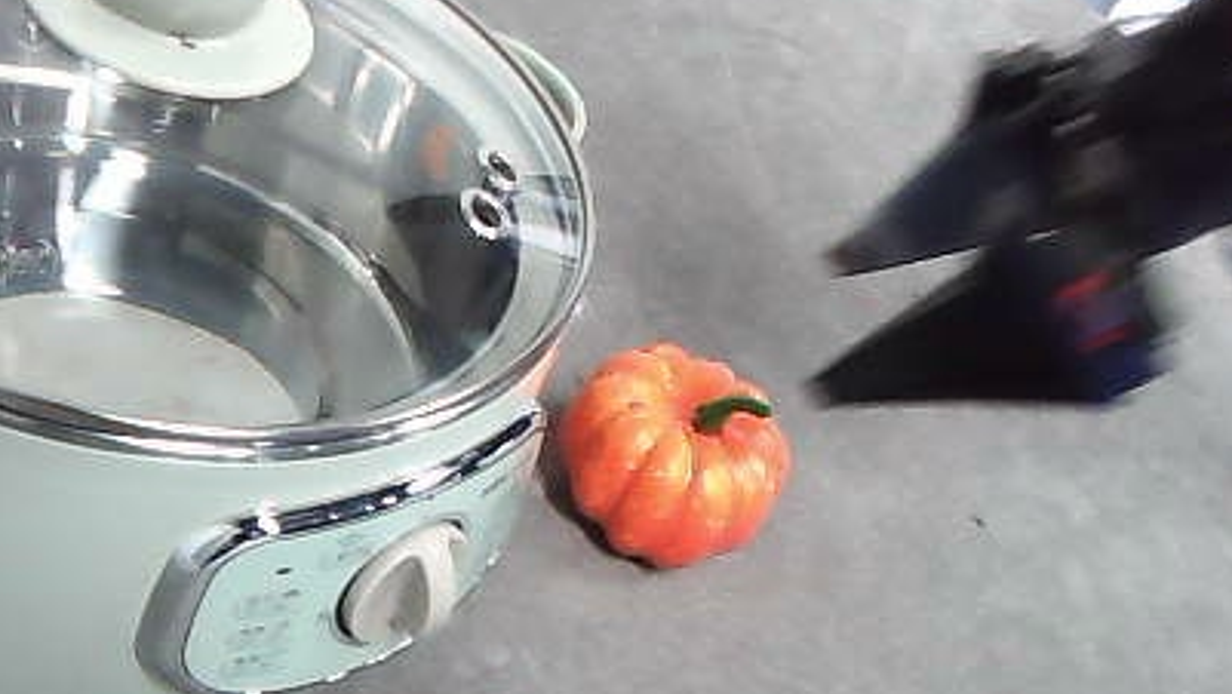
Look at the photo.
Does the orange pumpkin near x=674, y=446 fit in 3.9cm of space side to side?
No.

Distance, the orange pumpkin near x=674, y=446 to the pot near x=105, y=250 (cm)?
About 20.7cm.

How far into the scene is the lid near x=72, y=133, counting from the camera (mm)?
About 444mm.

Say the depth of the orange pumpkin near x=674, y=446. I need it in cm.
About 48.7cm.

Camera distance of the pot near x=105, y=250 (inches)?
About 18.8in.

